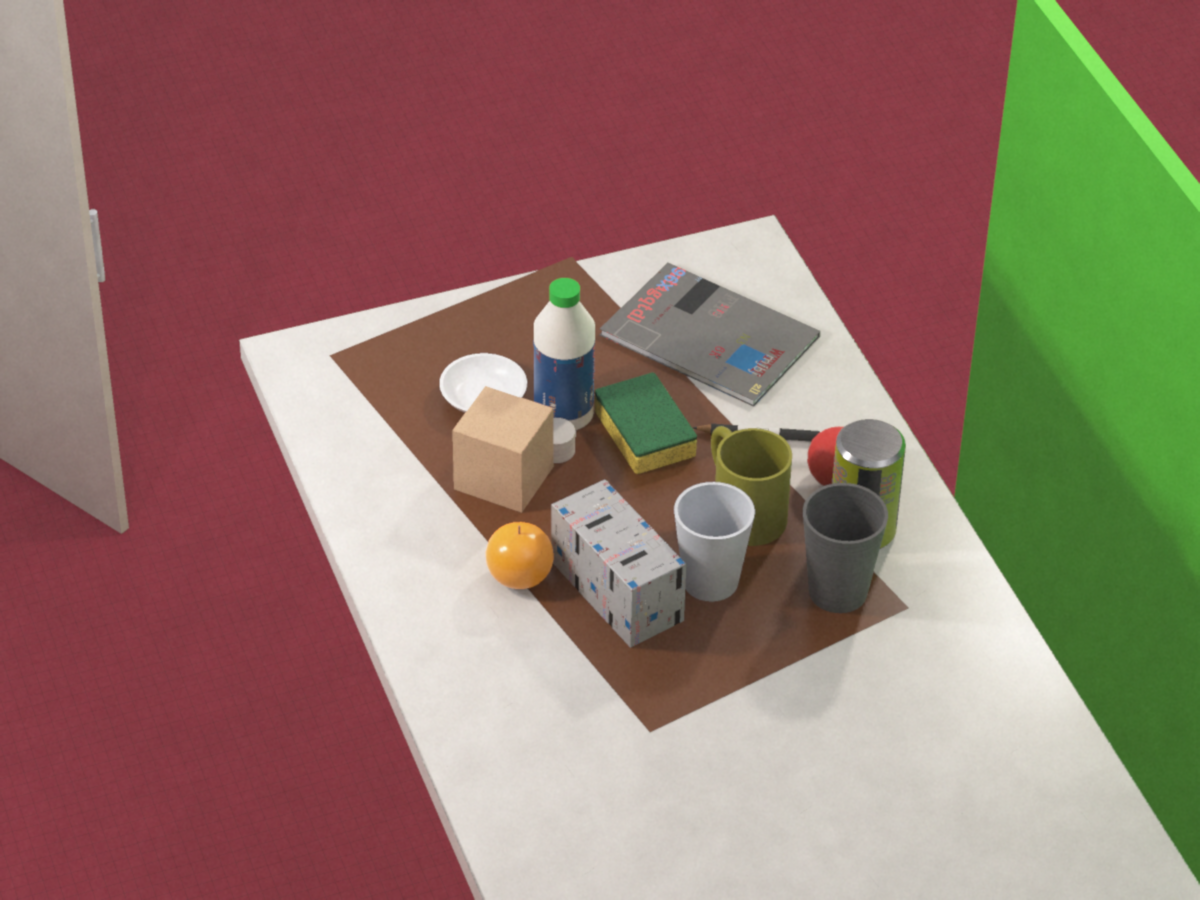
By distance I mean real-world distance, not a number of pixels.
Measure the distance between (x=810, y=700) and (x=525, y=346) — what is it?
0.552 m

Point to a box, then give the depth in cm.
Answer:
(503, 448), 310.3 cm

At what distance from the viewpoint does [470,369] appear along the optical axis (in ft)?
10.777

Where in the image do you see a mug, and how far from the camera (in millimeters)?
(756, 476), 3156 millimeters

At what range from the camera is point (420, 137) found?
488.5cm

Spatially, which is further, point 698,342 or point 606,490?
point 698,342

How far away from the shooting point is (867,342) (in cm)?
456.8

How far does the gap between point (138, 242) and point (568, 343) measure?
168.5 cm

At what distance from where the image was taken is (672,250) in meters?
3.439

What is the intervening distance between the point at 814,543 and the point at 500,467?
0.327 meters

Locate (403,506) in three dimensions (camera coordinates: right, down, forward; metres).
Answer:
(-0.192, 0.055, 3.158)

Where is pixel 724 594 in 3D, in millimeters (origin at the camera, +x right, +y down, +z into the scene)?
(118, 137, 3068)

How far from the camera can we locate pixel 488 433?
10.221 feet

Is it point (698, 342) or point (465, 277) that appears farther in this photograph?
point (465, 277)

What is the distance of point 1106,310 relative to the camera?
3.389 meters

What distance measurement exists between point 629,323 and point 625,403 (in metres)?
0.144

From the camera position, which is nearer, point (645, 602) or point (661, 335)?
point (645, 602)

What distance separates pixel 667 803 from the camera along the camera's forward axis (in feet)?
9.494

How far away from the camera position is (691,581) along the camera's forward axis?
3.060 metres
